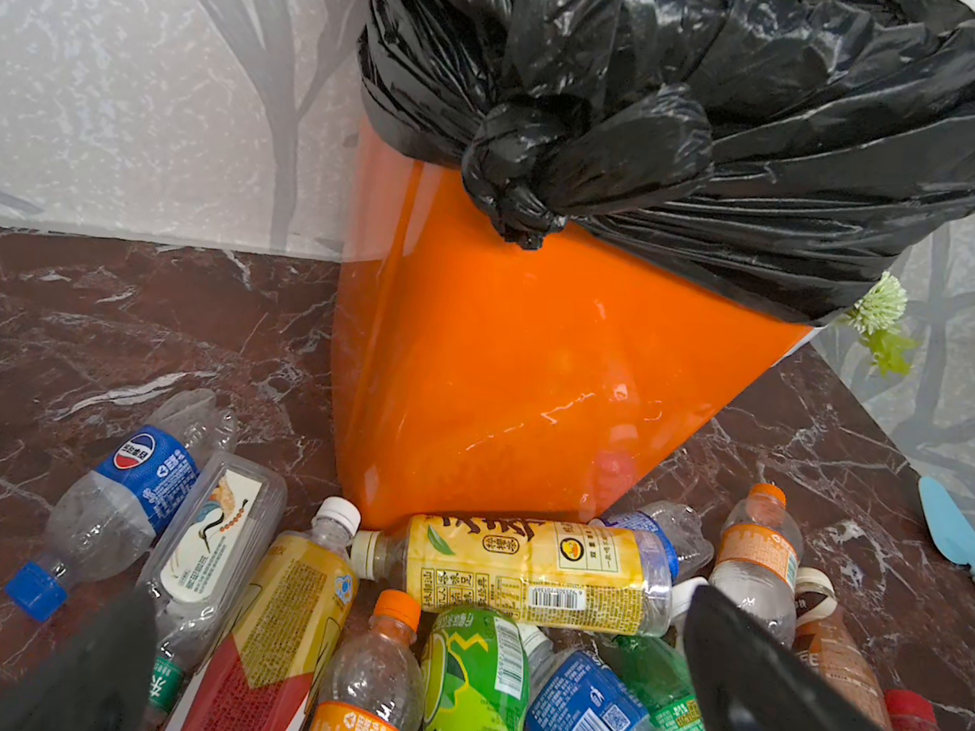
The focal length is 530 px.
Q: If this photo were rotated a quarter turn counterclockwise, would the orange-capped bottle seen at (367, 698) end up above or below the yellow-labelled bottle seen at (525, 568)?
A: below
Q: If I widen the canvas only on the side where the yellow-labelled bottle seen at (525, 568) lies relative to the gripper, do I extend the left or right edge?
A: right
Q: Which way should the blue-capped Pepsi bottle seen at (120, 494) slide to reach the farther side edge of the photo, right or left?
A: right
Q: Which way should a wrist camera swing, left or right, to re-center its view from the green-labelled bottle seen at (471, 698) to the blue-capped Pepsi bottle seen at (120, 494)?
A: left
